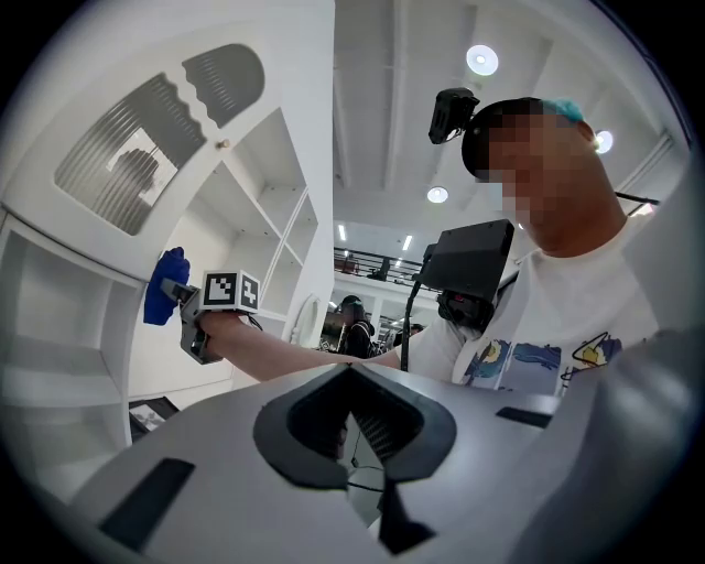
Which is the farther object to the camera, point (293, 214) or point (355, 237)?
point (355, 237)

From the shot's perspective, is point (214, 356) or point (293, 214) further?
point (293, 214)

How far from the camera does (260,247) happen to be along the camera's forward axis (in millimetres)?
643

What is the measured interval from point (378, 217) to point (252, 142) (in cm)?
530.8

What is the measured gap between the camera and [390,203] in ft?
17.287

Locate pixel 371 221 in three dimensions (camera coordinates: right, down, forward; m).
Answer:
(0.723, -2.043, 5.445)

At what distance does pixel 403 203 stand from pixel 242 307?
235.04 inches

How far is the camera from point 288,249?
0.741 meters

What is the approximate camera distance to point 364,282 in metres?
5.047

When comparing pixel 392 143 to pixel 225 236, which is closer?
pixel 225 236

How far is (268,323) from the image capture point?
839 mm

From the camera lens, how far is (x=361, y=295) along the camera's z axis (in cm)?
504.6

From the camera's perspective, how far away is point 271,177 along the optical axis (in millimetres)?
717

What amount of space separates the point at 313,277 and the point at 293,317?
53.9 cm

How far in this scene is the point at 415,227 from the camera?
206.56 inches

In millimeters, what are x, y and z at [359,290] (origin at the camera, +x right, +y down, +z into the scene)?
(277, 257, 5012)

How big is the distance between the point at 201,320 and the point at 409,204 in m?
6.044
